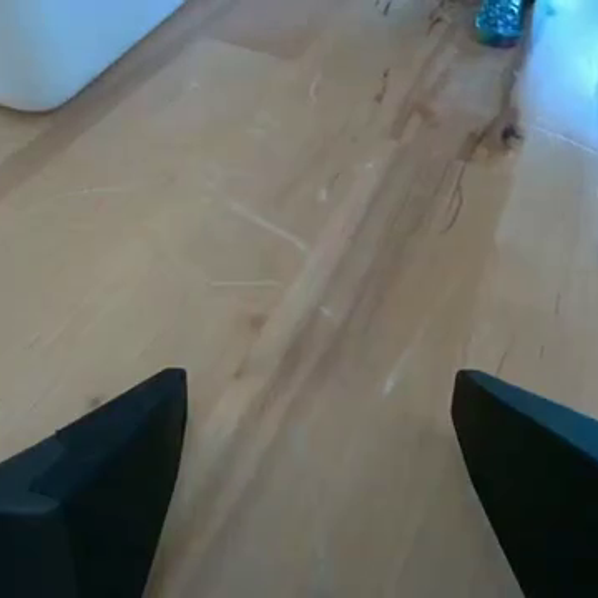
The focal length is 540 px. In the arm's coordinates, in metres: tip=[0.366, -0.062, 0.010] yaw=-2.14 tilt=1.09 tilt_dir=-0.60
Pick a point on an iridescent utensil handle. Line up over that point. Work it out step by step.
Iridescent utensil handle: at (499, 35)
Going straight down, the gripper lands at: (303, 418)
Gap right in the image ≈ 0.087 m
Gap up in the image ≈ 0.168 m
Image right, in the arm's axes = (cos(yaw), sin(yaw)) = (cos(-2.14), sin(-2.14)) = (-0.539, -0.842)
Image up, in the arm's axes = (-sin(yaw), cos(yaw)) = (0.842, -0.539)
Move = gap right × image right + gap up × image up = 0.087 × (-0.539, -0.842) + 0.168 × (0.842, -0.539) = (0.095, -0.164) m
Target = tip + move = (0.366, -0.062) + (0.095, -0.164) = (0.461, -0.226) m
Length of the move = √(0.095² + (-0.164)²) = 0.190 m
Already lined up (within 0.02 m)? 0.190 ≥ 0.02, so no
